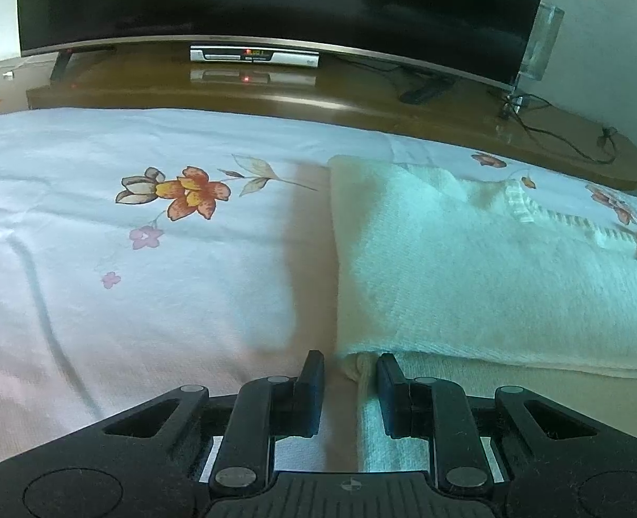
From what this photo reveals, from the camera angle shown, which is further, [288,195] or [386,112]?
[386,112]

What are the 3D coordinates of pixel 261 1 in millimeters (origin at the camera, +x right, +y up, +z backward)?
(-115, 478, -620)

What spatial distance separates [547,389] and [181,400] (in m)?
0.145

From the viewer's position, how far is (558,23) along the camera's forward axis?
0.657m

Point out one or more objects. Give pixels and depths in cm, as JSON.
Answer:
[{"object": "brown wooden TV bench", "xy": [352, 100], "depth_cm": 64.8}, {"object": "set-top box", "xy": [255, 54], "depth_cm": 70.0}, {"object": "floral bedsheet", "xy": [89, 300], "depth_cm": 15.7}, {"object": "cream knit garment", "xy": [510, 284], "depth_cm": 18.3}]

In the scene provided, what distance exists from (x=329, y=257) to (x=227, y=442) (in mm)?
131

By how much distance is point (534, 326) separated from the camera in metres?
0.165

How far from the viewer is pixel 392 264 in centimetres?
17.8

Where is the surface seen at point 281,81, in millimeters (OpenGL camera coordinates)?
(-75, 333, -691)

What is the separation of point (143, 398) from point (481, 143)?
640 millimetres

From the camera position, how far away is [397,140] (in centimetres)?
32.0

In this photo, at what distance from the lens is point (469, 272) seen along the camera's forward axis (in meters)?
0.186

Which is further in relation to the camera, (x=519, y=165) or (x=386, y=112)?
(x=386, y=112)

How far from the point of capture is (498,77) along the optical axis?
2.160ft

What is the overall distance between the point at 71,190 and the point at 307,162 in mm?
160

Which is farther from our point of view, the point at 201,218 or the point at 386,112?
the point at 386,112

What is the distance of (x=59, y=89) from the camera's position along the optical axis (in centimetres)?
64.8

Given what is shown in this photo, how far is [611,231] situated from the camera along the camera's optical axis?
10.40 inches
